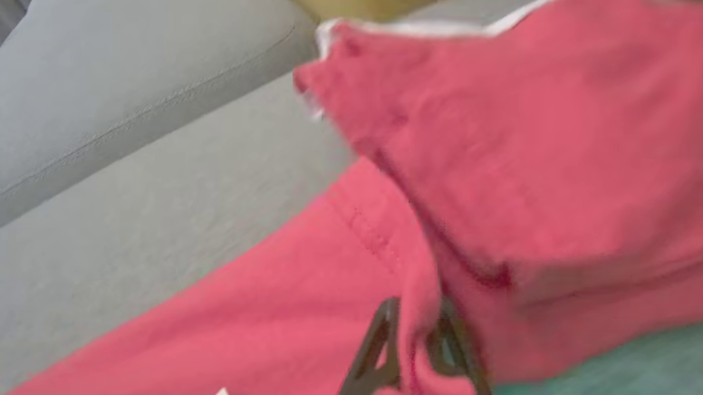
depth of the point at column 471, row 96
Use a full sentence.
=> From the viewpoint of this photo, the point at column 471, row 96 is 14 centimetres away.
Do you think the point at column 432, row 67 or the point at column 94, row 23 is closer to the camera? Use a full sentence.
=> Comparing how far the point at column 432, row 67 and the point at column 94, row 23 are from the camera, the nearer is the point at column 432, row 67.
Does the point at column 372, row 212 sit beyond the 23 centimetres mark from the camera?
=> No
what depth is the point at column 599, row 194 at
Use a full sentence.
=> The point at column 599, row 194 sits 11 centimetres from the camera.
